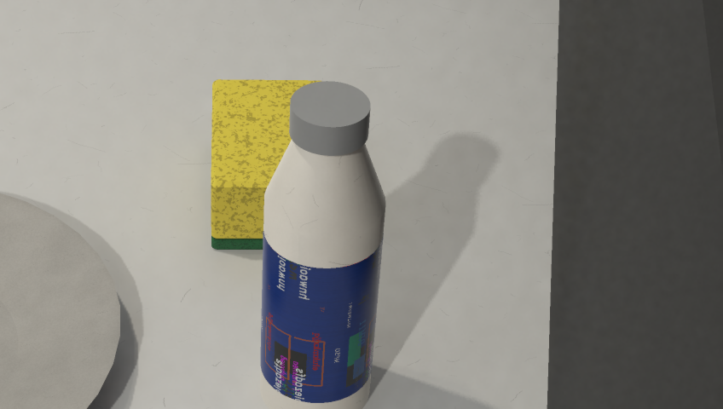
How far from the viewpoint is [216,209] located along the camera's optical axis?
0.701 m

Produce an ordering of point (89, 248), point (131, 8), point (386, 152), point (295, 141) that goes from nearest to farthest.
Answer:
point (295, 141)
point (89, 248)
point (386, 152)
point (131, 8)

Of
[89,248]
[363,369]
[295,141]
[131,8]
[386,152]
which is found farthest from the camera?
[131,8]

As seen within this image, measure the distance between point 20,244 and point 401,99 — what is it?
237mm

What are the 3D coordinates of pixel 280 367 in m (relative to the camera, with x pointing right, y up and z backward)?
(-0.034, -0.067, -0.617)

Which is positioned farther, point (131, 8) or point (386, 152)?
point (131, 8)

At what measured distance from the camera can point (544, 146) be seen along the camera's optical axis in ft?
2.625

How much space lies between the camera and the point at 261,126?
0.730 meters

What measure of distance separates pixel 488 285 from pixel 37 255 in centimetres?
21.1

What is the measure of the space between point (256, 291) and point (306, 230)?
13.6 cm

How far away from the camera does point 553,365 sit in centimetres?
64.0

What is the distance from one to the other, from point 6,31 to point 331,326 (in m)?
0.356

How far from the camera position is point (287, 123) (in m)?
0.733

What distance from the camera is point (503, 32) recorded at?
88.7cm

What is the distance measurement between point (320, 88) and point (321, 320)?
0.310 feet

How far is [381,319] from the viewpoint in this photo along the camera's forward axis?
68.7 centimetres

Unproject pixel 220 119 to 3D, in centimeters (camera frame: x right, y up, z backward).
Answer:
(-6.9, 4.1, -73.2)

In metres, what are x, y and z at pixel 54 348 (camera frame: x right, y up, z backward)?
(-0.132, -0.062, -0.645)

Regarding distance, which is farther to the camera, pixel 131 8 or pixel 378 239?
pixel 131 8

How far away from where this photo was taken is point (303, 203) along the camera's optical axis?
1.850ft

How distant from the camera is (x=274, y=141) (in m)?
0.720

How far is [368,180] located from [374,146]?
0.730 ft
